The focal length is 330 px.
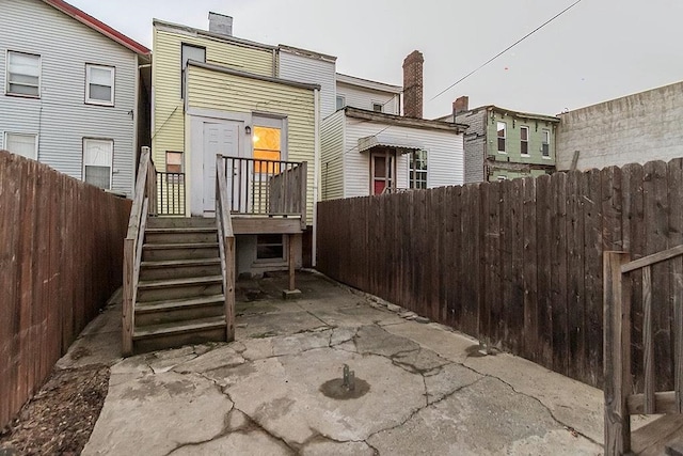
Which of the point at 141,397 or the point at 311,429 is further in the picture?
the point at 141,397

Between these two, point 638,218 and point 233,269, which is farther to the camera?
point 233,269

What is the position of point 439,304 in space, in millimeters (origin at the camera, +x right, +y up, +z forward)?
(1409, -1109, 4797)

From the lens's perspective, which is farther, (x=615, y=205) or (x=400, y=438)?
(x=615, y=205)

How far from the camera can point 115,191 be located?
428 inches

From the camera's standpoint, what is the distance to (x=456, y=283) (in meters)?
4.50

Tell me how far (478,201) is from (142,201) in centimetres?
449

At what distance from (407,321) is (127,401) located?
11.5ft

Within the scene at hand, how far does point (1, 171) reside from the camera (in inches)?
87.1

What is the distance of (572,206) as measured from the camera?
122 inches

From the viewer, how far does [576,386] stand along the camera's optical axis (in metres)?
2.94

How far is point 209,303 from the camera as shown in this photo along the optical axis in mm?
4199

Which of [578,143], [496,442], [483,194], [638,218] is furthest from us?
[578,143]

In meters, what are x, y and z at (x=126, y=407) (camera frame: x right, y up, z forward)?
(-1.68, -1.40, 2.60)

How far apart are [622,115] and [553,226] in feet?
62.3

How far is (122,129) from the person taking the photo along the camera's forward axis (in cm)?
1118

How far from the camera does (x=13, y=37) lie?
1023cm

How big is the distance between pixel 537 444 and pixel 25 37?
51.3 ft

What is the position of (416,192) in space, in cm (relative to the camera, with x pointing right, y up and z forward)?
(120, 56, 529)

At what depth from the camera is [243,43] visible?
11.2 m

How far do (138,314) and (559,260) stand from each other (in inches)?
179

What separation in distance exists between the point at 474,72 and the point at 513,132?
1069 centimetres

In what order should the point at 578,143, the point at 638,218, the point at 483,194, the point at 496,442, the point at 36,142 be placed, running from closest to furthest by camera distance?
1. the point at 496,442
2. the point at 638,218
3. the point at 483,194
4. the point at 36,142
5. the point at 578,143
